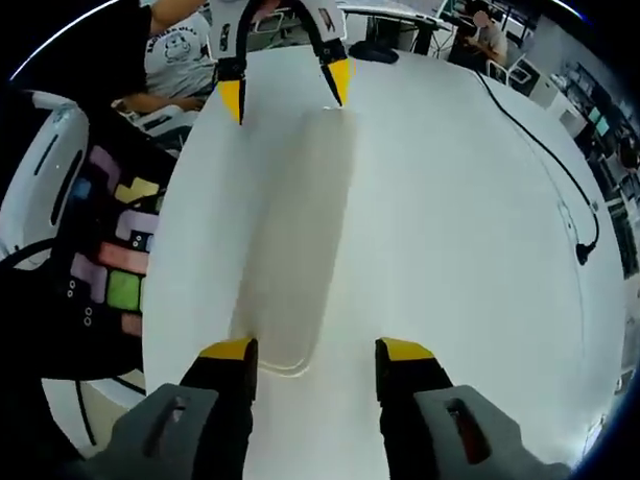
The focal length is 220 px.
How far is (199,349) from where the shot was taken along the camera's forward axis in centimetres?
14.6

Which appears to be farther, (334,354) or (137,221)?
(137,221)

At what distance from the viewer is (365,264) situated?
17.3 centimetres

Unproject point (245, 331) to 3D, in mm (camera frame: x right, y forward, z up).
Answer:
(-57, 152, -70)

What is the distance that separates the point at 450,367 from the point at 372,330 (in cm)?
8.1

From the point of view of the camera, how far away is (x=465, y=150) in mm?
226

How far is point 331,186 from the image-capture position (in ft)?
0.662

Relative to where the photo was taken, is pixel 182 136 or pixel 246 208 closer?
pixel 246 208

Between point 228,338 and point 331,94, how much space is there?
12.64 inches

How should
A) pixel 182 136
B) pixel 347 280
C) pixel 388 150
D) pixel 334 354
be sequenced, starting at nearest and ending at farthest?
pixel 334 354 < pixel 347 280 < pixel 388 150 < pixel 182 136

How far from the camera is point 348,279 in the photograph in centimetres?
16.9

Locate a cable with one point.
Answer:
[581,188]

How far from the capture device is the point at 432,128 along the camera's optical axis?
24.0 cm

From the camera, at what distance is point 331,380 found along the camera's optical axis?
13.9 centimetres

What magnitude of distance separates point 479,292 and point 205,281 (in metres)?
0.245

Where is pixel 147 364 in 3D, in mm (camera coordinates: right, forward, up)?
(-162, 135, -118)

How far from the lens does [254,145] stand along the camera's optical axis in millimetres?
226

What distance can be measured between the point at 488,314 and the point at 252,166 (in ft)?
0.905
